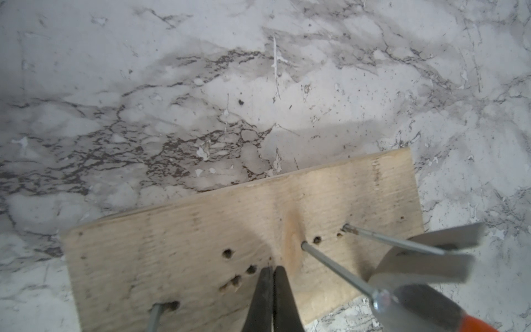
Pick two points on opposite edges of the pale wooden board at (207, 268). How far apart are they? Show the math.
Real size ≈ 18.4 cm
Endpoints: (75, 300), (421, 219)
Size in the image = √((421 - 75)² + (300 - 219)²) = 355 px
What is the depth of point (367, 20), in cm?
17.5
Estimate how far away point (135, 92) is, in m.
0.115
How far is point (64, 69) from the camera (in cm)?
10.4
